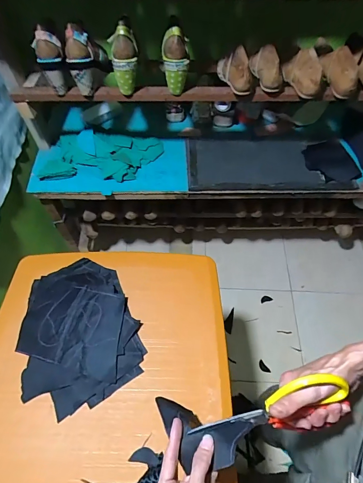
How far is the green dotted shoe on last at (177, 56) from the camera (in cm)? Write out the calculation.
Edge pixels: (173, 25), (179, 95)
Physical size parallel to the image plane ≈ 17.4 cm
Size in pixels = √((179 - 173)² + (95 - 25)²) = 70 px
Focal length ≈ 310 px
Distance = focal length · physical size / size in pixels = 310 · 17.4 / 70 = 77.1 cm
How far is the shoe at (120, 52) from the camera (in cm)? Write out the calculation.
Edge pixels: (117, 22), (133, 94)
Physical size parallel to the image plane ≈ 17.9 cm
Size in pixels = √((133 - 117)² + (94 - 22)²) = 74 px
Distance = focal length · physical size / size in pixels = 310 · 17.9 / 74 = 75.0 cm
